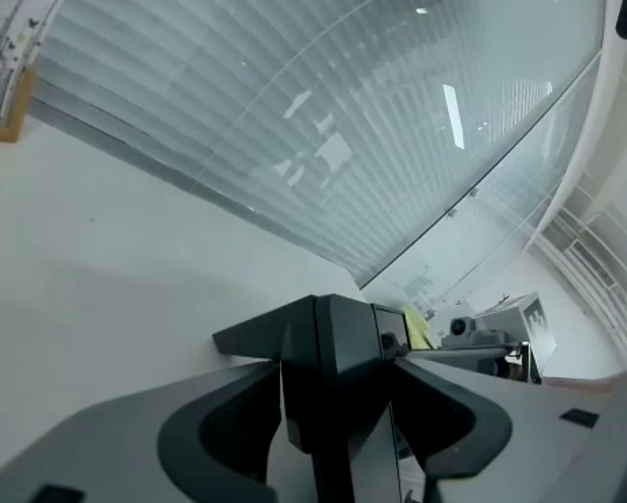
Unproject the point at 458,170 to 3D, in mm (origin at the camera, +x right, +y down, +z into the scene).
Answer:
(364, -214, 435)

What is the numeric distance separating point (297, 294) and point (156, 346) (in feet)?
0.639

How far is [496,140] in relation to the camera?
39.8 cm

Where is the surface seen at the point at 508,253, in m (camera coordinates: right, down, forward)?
(2.068, 0.002, 1.643)

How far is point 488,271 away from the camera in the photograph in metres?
1.619

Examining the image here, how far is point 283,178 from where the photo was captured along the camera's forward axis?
322 mm

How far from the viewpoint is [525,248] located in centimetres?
212.2

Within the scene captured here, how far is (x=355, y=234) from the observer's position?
474 millimetres

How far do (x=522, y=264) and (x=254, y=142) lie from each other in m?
3.837

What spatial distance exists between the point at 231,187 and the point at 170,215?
112 millimetres

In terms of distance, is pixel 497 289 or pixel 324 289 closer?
pixel 324 289

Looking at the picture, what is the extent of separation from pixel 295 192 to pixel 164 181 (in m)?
0.197

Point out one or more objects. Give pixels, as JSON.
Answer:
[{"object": "telephone", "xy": [343, 416]}]

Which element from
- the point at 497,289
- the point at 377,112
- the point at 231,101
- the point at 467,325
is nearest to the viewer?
the point at 467,325

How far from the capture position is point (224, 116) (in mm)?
229

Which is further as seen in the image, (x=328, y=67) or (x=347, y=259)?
(x=347, y=259)

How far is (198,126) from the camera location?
22.5 cm

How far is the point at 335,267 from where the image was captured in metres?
0.477
